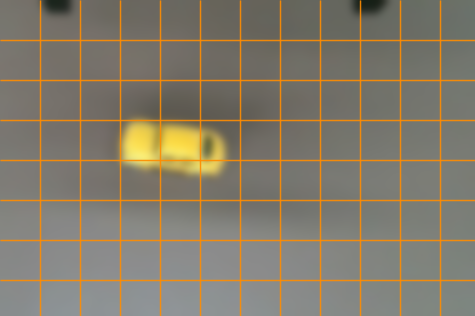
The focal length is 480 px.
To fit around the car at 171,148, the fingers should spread 4.8 cm.
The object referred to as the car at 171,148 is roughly 10.7 cm long.
